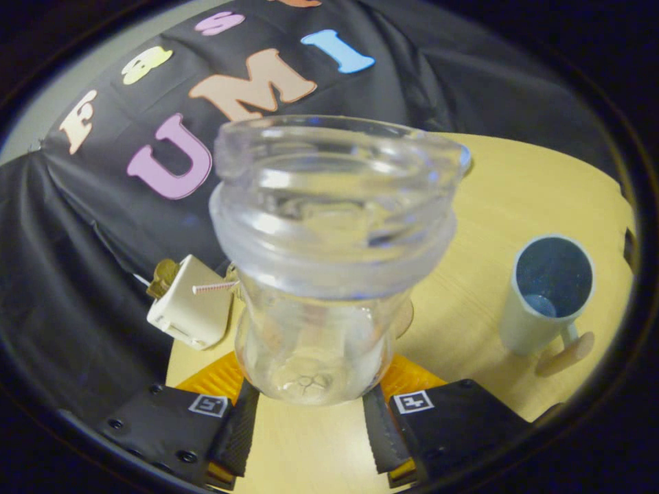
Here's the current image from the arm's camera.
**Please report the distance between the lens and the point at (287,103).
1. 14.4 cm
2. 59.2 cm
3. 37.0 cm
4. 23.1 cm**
2. 59.2 cm

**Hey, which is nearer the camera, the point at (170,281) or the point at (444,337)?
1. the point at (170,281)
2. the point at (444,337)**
2. the point at (444,337)

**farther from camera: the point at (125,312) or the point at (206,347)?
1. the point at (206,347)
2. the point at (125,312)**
2. the point at (125,312)

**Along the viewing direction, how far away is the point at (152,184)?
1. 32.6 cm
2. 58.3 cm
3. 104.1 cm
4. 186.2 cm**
2. 58.3 cm

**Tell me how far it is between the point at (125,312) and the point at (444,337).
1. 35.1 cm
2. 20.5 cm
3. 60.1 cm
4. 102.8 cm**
4. 102.8 cm

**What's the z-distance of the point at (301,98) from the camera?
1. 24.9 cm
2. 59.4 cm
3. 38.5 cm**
2. 59.4 cm

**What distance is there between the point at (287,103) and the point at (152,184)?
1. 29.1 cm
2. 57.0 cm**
2. 57.0 cm

